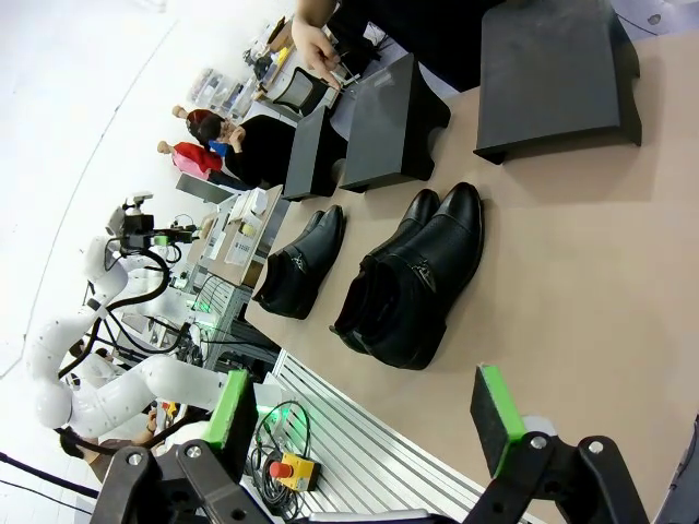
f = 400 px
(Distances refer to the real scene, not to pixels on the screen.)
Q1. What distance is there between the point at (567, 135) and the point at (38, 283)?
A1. 5.553 m

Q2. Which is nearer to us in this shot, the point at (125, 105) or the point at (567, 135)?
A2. the point at (567, 135)

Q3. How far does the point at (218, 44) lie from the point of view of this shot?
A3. 5.332 m

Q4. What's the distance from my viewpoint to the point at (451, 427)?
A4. 0.427 m

